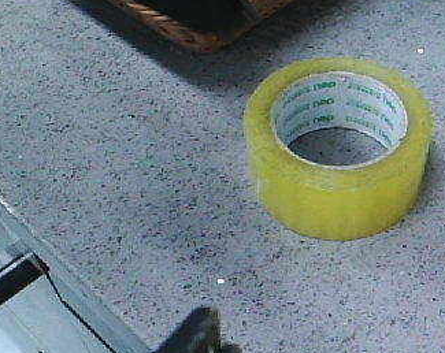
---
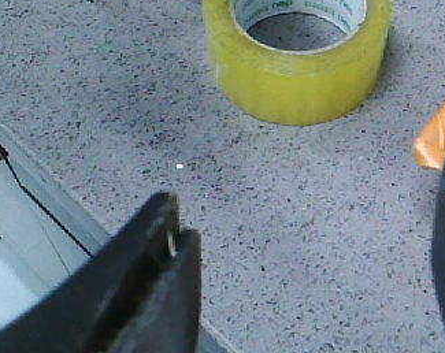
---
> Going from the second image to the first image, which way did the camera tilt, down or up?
up
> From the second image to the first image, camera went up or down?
up
